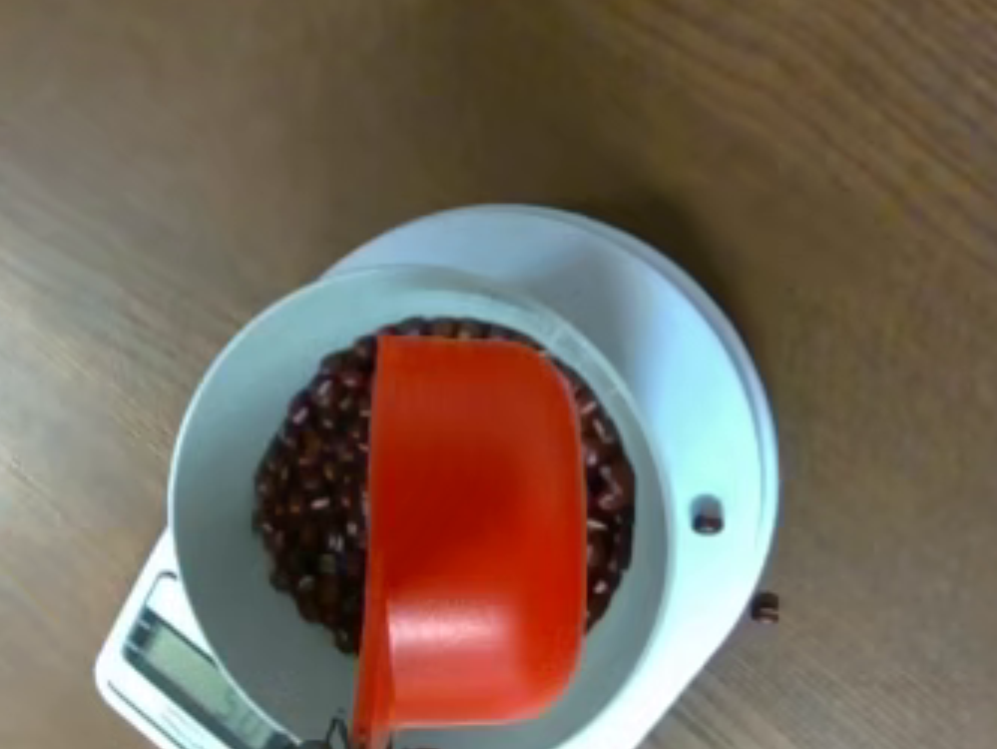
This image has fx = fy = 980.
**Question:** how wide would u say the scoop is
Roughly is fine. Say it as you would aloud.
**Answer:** three centimetres

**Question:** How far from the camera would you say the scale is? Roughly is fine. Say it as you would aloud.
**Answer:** twenty-five centimetres

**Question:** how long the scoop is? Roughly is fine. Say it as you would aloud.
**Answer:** five centimetres

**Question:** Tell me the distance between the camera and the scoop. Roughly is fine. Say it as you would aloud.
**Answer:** twelve centimetres

